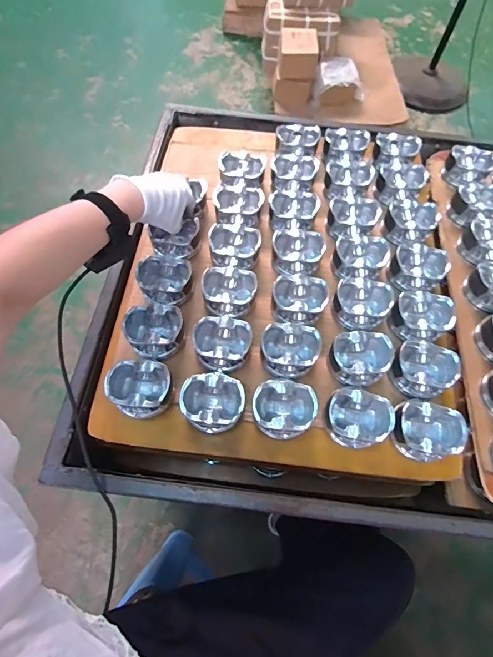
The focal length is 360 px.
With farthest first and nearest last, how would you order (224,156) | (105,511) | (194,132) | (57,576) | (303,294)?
1. (105,511)
2. (57,576)
3. (194,132)
4. (224,156)
5. (303,294)

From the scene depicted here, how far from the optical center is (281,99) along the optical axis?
161.8 cm

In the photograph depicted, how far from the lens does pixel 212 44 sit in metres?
1.980

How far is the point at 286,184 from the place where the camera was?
2.072ft

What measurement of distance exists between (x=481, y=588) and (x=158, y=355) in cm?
109.4

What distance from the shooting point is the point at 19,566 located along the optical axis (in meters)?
0.210

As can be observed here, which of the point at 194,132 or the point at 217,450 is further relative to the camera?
the point at 194,132

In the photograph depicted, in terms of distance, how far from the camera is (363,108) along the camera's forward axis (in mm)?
1604

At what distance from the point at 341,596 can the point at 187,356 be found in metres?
0.467

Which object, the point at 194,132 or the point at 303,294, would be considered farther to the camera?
the point at 194,132

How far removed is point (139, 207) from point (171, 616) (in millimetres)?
524

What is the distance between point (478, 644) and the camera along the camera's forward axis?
0.904 metres

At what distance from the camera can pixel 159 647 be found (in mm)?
424

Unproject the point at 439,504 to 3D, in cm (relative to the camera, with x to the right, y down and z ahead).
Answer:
(30.5, 27.8, 56.5)

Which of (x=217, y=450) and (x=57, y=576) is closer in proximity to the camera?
(x=217, y=450)

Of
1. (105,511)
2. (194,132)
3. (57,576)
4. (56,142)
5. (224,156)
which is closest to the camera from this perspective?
(224,156)

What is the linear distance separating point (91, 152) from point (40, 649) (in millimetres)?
1879

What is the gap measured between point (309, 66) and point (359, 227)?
4.350 ft

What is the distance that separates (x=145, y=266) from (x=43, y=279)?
0.204 m

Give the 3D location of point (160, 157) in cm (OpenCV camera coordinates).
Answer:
(-16.9, -33.8, 70.5)

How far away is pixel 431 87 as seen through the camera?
1.827 metres

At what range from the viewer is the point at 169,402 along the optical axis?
0.493m

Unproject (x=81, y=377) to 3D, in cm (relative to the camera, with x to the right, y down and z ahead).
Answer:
(-22.8, 6.8, 49.3)
